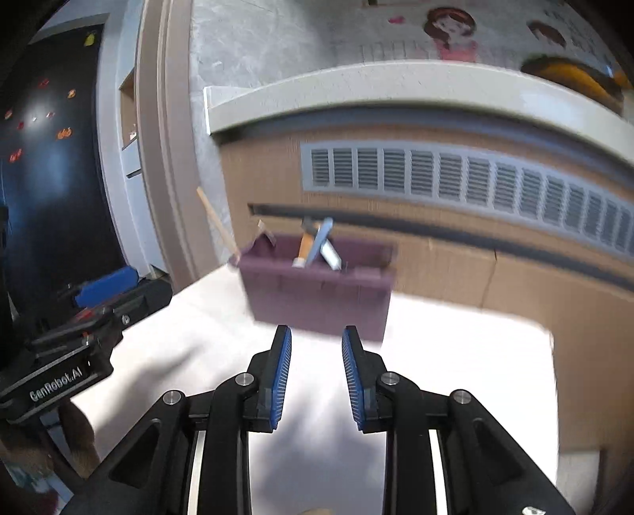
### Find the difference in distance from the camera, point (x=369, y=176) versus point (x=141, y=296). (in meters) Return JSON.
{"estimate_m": 0.203}

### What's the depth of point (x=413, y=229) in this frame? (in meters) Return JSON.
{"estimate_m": 0.319}

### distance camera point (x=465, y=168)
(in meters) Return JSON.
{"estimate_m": 0.240}

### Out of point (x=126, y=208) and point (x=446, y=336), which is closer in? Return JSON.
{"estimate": "point (x=446, y=336)"}

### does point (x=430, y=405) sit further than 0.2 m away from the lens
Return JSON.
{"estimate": false}

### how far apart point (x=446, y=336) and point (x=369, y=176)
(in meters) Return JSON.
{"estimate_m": 0.237}

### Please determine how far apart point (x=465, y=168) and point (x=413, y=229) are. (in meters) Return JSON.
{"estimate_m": 0.114}

